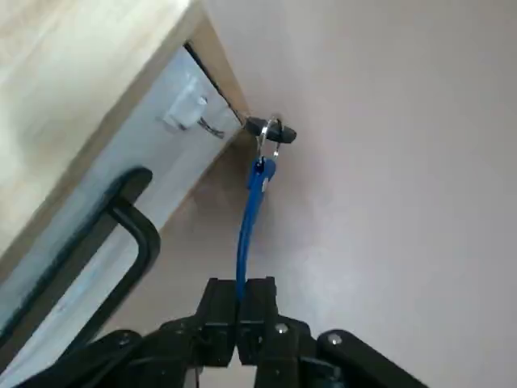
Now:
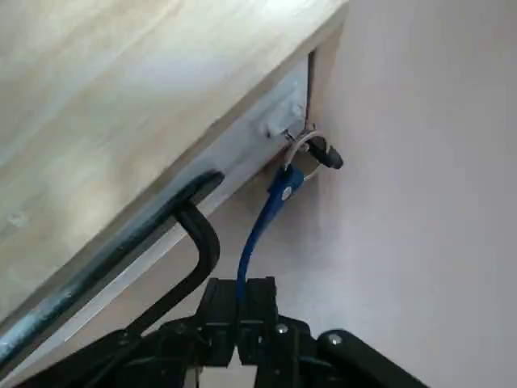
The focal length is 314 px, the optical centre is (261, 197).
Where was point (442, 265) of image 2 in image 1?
[390, 228]
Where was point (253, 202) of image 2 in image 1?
[208, 201]
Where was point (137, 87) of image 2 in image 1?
[36, 95]
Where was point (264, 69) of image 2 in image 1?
[139, 64]
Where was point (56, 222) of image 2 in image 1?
out of view
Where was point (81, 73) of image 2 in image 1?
out of view
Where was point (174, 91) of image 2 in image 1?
[68, 94]
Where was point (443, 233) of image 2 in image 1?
[386, 198]
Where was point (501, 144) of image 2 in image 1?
[420, 109]
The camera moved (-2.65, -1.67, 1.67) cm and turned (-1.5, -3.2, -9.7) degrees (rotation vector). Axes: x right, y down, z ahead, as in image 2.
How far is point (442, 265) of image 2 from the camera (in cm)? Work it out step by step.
Same point in image 1: (390, 228)
Lens distortion: small
Corrected for the turn = (390, 228) rotated by (1.5, 3.2, 9.7) degrees = (404, 244)
Disparity in x = 404 - 442 = -38 px
Pixels from centre = 404 - 261 = 143 px
Depth = (focal length * move right - pixels from centre * move ahead) / disparity = (314 * (-2.65) - 143 * 1.67) / (-38) = (-832.1 - 238.81) / (-38) = -1070.91 / (-38) = 28.2 cm
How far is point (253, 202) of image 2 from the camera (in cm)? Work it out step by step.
Same point in image 1: (208, 201)
Lens distortion: small
Corrected for the turn = (208, 201) rotated by (1.5, 3.2, 9.7) degrees = (227, 185)
Disparity in x = 227 - 253 = -26 px
Pixels from centre = 227 - 261 = -34 px
Depth = (focal length * move right - pixels from centre * move ahead) / disparity = (314 * (-2.65) - (-34) * 1.67) / (-26) = (-832.1 - (-56.78)) / (-26) = -775.32 / (-26) = 29.8 cm
